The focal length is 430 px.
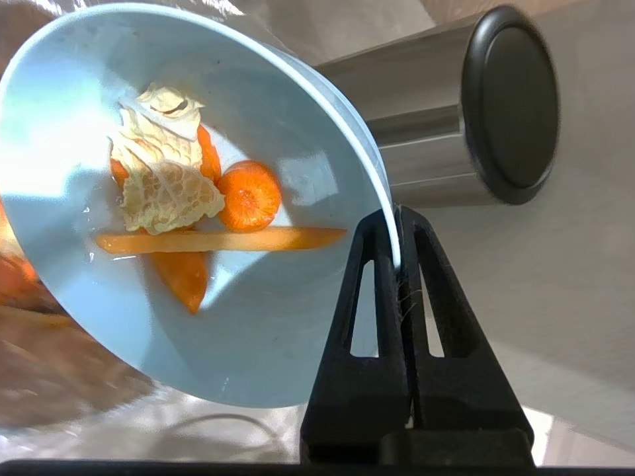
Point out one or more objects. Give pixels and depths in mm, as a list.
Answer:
- dish [98,317]: 161 mm

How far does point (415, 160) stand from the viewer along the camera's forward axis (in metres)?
0.447

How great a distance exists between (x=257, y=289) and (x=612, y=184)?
447mm

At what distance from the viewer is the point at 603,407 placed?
36.1cm

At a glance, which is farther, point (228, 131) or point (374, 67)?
point (374, 67)

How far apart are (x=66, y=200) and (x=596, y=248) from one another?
470 millimetres

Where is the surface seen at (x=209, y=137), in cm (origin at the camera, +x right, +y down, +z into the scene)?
(-3.8, -3.7, 16.0)

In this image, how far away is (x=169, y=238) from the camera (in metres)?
0.162

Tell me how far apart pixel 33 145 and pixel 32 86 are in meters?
0.021

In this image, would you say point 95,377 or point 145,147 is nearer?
point 145,147

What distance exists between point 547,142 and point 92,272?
0.465m

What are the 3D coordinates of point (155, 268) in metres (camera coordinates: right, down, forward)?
(-0.065, 0.012, 0.179)

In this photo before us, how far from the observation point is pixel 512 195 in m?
0.425

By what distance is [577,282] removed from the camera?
0.422 metres

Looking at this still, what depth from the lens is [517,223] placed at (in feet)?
1.664

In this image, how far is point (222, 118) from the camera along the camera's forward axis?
15.6 centimetres

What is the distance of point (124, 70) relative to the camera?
0.140 meters

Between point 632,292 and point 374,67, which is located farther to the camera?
point 374,67
